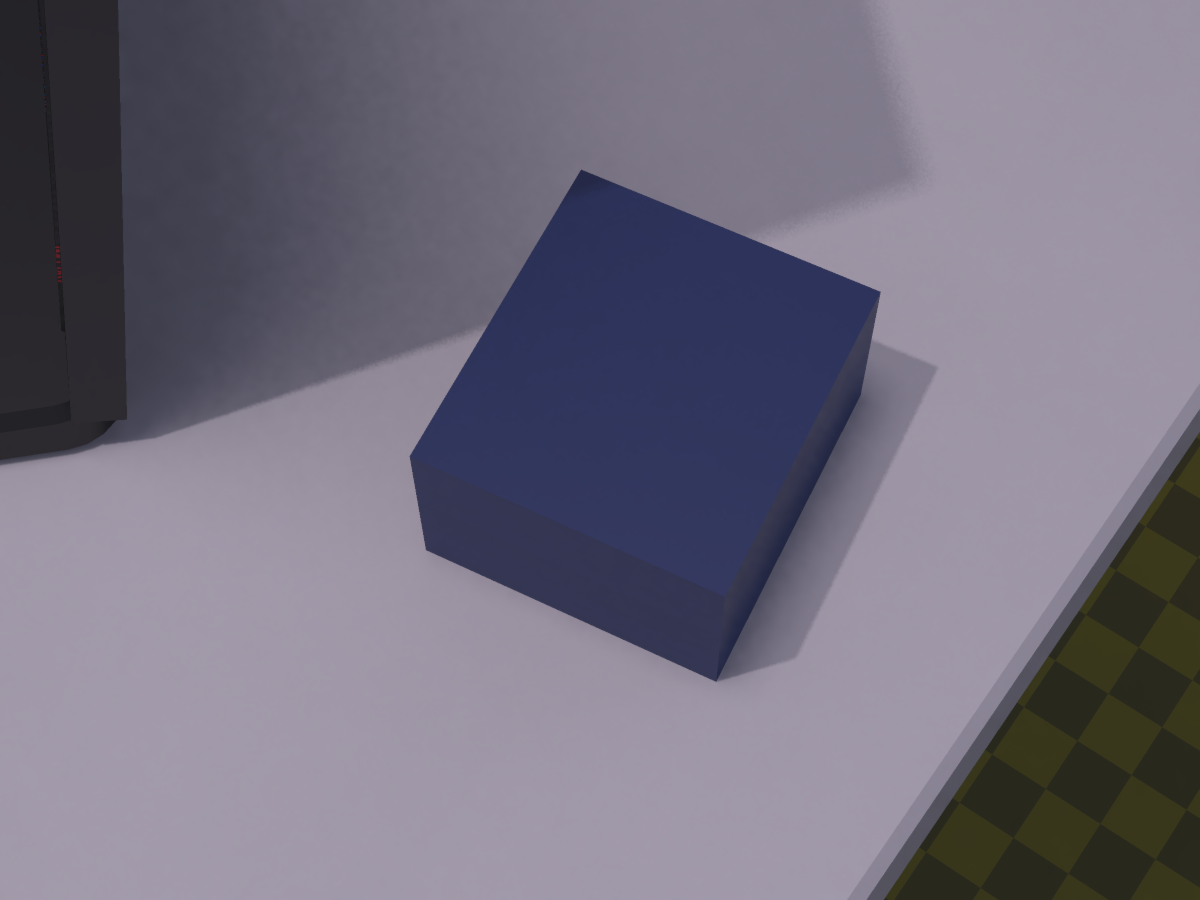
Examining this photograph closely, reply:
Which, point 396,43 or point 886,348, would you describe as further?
point 396,43

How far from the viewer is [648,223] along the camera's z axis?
32.7 cm

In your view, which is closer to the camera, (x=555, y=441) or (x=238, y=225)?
(x=555, y=441)

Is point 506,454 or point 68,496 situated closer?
point 506,454

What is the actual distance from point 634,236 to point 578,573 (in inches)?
1.92

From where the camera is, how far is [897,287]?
1.170 ft

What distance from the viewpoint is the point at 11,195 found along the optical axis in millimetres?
351

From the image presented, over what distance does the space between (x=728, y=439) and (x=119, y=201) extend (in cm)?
8.6

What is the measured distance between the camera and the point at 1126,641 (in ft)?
3.99

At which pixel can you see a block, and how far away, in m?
[644,421], 0.312 m

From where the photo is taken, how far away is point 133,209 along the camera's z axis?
1.195 feet

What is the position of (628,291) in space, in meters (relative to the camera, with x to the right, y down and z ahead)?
(0.004, -0.022, 0.322)

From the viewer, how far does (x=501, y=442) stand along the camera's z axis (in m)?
0.31

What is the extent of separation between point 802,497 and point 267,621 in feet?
0.26

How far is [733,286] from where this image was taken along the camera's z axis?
32.2 centimetres

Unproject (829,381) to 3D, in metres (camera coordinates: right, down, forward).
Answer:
(0.031, -0.009, 0.315)

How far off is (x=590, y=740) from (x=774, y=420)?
52 mm

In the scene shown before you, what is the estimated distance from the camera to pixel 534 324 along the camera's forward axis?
12.57 inches
